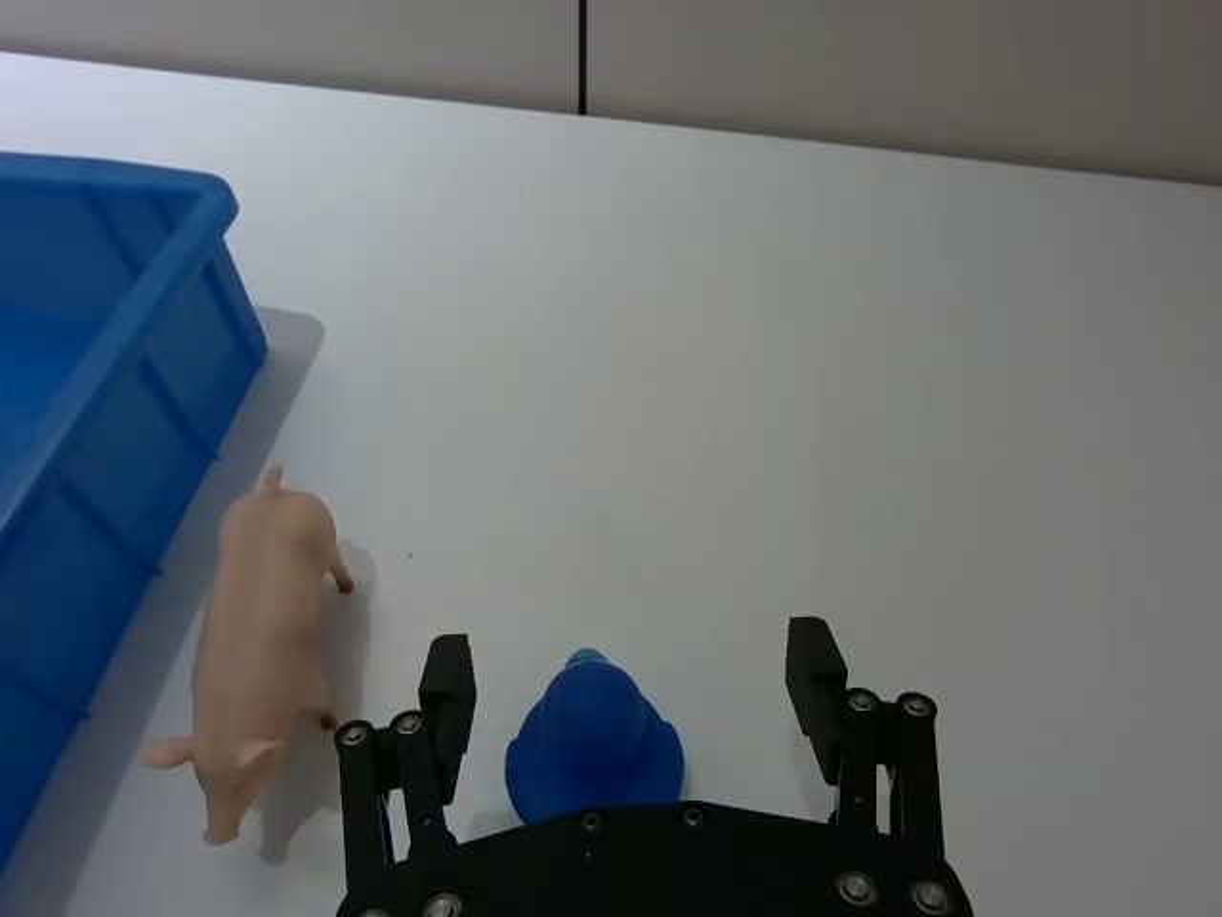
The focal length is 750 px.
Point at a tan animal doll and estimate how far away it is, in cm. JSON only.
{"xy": [262, 642], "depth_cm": 18.8}
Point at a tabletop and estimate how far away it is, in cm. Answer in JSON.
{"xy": [860, 346], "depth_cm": 32.4}
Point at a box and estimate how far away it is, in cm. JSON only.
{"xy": [117, 381], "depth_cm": 21.3}
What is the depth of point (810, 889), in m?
0.102
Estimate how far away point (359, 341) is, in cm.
31.8
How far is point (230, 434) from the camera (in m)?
0.287
